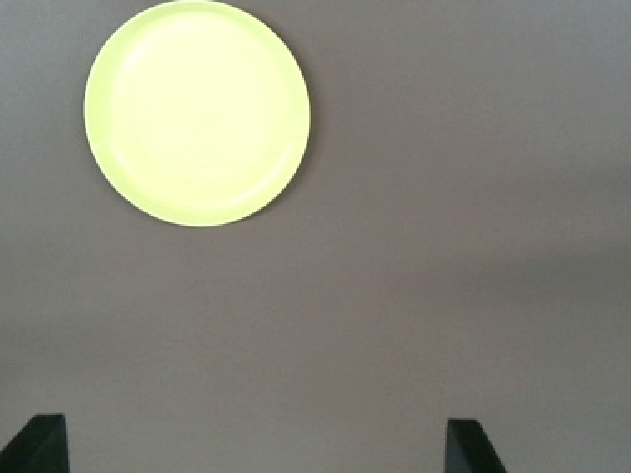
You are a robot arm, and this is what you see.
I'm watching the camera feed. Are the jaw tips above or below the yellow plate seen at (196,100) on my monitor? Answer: In the camera image, the jaw tips are below the yellow plate seen at (196,100).
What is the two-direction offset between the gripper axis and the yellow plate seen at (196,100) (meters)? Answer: The sideways and vertical offset from the gripper's axis to the yellow plate seen at (196,100) is 0.076 meters to the left and 0.100 meters up.
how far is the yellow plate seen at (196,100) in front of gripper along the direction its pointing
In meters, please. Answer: The gripper's remaining advance to be level with the yellow plate seen at (196,100) is 0.381 meters.
